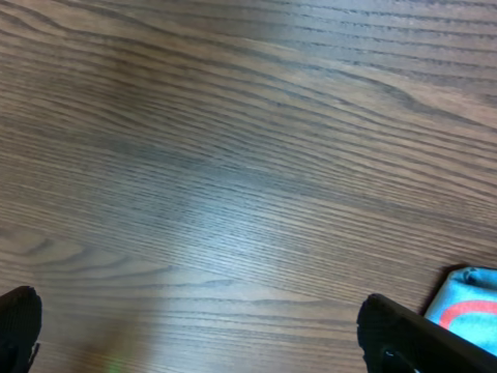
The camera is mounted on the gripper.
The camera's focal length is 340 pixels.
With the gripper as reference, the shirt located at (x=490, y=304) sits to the right.
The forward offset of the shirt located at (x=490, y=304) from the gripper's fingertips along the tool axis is 10.2 centimetres.
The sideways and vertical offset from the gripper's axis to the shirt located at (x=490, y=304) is 20.2 centimetres to the right and 10.3 centimetres down.
